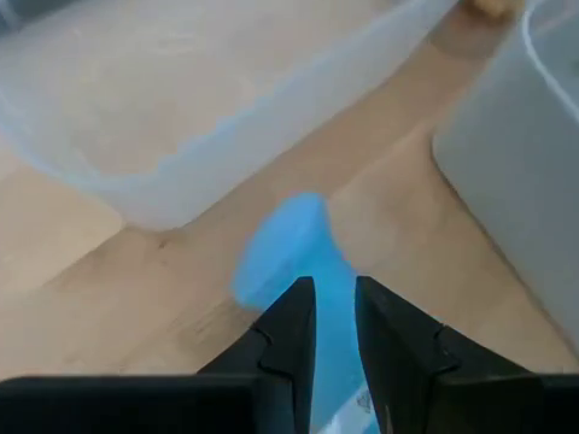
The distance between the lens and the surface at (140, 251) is 6.7 in.
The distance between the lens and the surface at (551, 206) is 5.8 in.
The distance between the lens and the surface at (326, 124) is 8.0 in.
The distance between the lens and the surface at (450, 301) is 7.4 in.
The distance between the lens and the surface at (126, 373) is 6.1 in.
